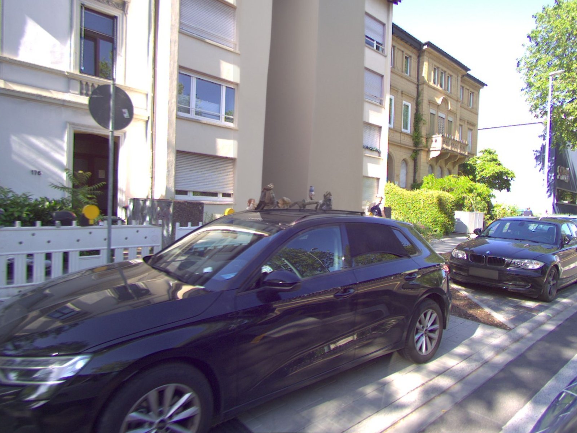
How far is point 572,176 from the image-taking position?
45653 millimetres

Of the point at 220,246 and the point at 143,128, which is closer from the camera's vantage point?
the point at 220,246

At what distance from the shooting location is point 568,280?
677 centimetres

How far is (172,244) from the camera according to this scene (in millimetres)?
3411

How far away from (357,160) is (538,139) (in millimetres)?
36720

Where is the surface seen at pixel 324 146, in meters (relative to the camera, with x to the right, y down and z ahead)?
(1.55, -2.93, 15.62)

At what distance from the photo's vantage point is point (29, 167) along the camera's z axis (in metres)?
10.3

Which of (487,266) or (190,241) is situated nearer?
(190,241)

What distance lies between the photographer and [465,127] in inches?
1144

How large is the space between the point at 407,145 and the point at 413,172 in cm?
186

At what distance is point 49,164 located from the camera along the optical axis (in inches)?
418

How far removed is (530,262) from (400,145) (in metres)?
17.7

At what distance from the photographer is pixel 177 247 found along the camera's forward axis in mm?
3168

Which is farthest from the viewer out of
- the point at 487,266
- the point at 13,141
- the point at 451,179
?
the point at 451,179

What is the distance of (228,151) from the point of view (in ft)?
44.7

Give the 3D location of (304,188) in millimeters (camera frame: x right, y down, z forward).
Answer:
(798, -1291, 17406)

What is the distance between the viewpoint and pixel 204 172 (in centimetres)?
1317

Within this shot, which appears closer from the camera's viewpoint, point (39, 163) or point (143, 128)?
point (39, 163)

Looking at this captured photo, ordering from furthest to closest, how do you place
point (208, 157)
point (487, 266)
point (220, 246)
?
point (208, 157) > point (487, 266) > point (220, 246)

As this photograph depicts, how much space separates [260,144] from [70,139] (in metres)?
7.29

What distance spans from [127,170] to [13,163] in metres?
3.10

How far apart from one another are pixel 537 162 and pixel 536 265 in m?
45.9

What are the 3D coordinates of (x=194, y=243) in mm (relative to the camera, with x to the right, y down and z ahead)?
(-921, 254, 3503)
